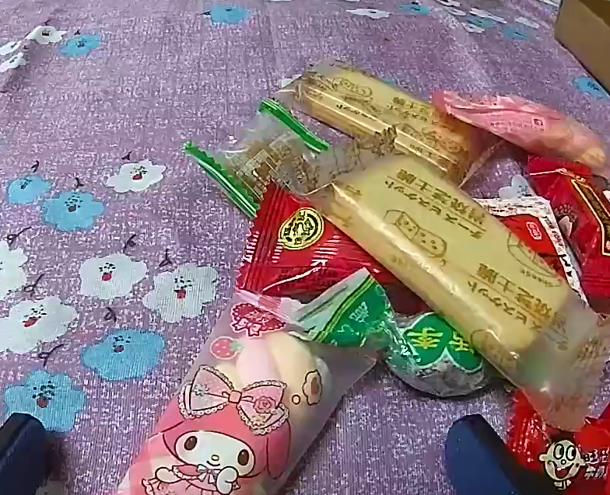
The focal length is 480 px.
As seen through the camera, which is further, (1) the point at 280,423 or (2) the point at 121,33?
(2) the point at 121,33

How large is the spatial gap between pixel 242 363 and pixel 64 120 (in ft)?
0.48

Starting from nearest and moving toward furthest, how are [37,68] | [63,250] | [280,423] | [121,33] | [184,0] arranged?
1. [280,423]
2. [63,250]
3. [37,68]
4. [121,33]
5. [184,0]

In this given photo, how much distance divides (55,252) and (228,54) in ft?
0.46

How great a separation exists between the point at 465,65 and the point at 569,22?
114 millimetres

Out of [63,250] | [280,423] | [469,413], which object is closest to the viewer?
[280,423]

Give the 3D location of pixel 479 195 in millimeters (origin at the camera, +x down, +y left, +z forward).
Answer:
(-20, -67, 174)

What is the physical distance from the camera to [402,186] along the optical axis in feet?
0.43

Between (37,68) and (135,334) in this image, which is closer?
(135,334)

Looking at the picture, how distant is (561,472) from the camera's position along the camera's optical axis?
95 mm

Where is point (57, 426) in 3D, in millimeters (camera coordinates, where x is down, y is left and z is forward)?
(45, 62, 104)

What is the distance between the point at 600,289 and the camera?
13.6 cm

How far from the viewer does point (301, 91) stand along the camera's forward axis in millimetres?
194

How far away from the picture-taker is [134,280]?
13.5 cm

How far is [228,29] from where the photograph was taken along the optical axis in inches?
9.57

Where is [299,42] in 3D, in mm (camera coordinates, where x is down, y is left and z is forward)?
(-109, 0, 239)

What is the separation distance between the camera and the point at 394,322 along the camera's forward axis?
11.4 centimetres

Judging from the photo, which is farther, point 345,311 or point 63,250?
point 63,250

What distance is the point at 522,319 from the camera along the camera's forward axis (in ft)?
0.35

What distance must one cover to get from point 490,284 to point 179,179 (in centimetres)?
11.0

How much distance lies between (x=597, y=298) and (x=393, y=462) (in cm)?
8.7

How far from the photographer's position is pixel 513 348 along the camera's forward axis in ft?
0.33

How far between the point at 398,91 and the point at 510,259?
0.359 ft
